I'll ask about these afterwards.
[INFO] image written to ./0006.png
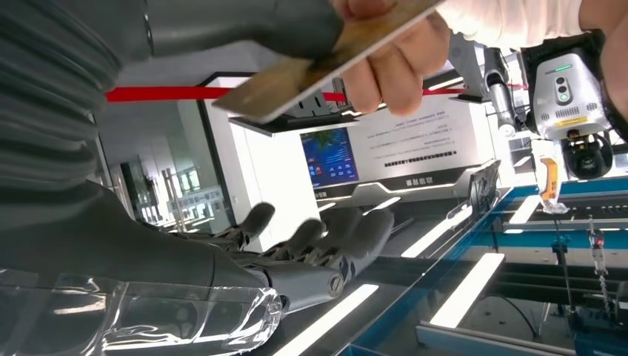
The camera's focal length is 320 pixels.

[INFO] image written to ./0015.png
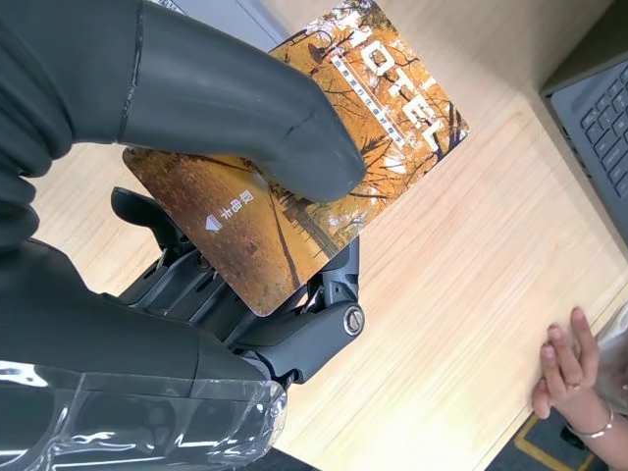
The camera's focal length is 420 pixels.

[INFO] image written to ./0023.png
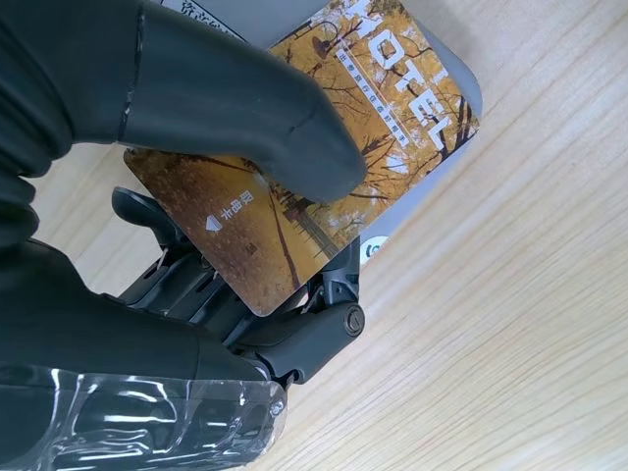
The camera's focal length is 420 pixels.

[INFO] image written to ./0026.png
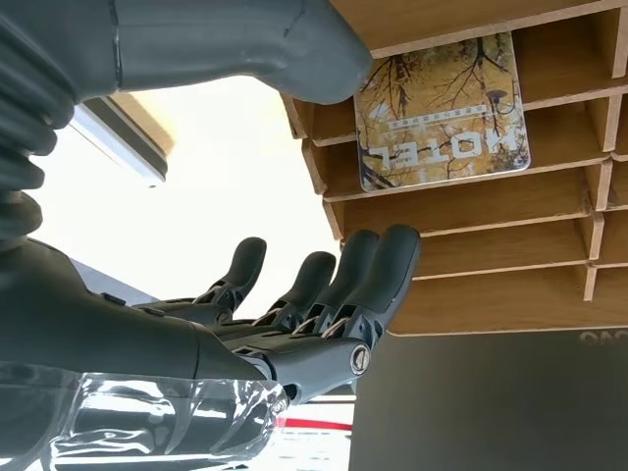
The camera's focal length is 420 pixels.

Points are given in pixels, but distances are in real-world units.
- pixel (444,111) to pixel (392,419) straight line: 0.2 meters
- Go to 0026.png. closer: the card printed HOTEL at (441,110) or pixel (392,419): the card printed HOTEL at (441,110)
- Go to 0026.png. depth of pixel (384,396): 0.3 meters
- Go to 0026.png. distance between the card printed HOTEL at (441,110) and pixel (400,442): 0.2 meters
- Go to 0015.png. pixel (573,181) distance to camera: 0.4 meters
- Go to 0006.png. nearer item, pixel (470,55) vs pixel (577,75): pixel (577,75)
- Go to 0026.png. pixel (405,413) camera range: 0.3 meters
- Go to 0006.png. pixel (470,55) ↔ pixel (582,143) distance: 1.5 meters
